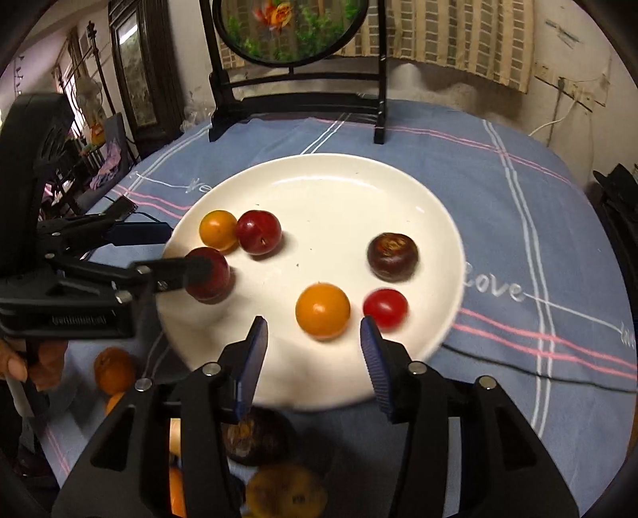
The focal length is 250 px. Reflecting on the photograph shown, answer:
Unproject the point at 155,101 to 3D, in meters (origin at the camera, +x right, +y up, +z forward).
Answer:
(-0.979, 0.969, 1.023)

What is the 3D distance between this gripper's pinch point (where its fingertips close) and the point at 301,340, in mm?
43

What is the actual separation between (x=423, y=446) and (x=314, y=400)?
0.265ft

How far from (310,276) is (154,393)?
5.95 inches

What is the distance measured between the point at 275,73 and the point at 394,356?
130.2cm

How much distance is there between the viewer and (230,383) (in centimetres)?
7.2

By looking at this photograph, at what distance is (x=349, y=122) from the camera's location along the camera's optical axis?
418 millimetres

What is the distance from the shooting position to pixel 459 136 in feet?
1.109

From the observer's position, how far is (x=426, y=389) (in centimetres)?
6.4

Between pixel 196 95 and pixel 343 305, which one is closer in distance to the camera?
pixel 343 305

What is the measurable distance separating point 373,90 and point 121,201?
1.010 m

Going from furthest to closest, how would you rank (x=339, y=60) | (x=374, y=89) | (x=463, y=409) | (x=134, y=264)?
(x=374, y=89) > (x=339, y=60) > (x=134, y=264) > (x=463, y=409)

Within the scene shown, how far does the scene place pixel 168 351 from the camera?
6.58 inches

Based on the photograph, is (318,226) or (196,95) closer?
(318,226)

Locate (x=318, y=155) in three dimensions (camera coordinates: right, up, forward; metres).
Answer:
(0.003, 0.121, 0.265)

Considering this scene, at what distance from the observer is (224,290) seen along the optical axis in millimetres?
183

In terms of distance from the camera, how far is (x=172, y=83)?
1.014 meters

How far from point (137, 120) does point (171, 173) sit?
1.599m

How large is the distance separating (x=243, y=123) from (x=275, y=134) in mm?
145

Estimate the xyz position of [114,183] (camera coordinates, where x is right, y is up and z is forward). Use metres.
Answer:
(-1.552, 0.595, 1.347)

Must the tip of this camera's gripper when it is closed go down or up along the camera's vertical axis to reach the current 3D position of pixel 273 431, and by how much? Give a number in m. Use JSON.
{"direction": "down", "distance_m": 0.064}

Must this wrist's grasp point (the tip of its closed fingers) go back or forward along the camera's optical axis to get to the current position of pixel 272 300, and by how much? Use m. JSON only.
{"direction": "forward", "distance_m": 0.059}

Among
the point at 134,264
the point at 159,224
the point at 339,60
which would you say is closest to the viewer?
the point at 134,264

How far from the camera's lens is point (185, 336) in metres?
0.152

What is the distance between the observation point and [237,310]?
0.609 ft

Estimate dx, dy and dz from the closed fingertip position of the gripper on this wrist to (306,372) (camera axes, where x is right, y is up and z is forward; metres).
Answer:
(-0.007, -0.037, 0.019)
